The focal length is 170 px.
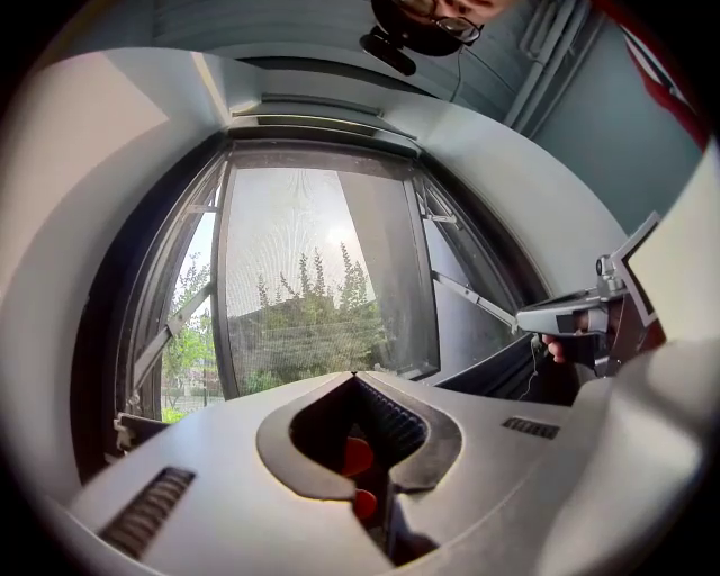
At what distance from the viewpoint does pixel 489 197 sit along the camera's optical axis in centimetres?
37.1

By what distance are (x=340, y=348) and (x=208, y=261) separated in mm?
438

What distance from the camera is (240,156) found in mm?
395

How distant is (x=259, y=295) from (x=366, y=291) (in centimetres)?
31.7

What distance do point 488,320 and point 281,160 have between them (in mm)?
806

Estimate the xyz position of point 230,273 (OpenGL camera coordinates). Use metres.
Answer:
(-0.349, 0.040, -0.402)

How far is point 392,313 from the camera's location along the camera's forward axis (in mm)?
568

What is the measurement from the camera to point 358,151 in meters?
0.49

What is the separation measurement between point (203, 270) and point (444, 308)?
0.73 meters

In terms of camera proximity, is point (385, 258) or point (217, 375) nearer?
point (217, 375)

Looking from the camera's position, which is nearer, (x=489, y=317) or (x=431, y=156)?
(x=489, y=317)

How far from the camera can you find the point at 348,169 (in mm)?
538

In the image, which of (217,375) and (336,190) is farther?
(336,190)

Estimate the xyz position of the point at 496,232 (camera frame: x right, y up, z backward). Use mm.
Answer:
(359, 145, -356)

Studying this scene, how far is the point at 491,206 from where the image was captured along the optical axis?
1.226ft

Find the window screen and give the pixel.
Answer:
(302,259)

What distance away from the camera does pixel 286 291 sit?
0.46m

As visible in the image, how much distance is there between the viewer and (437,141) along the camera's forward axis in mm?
496
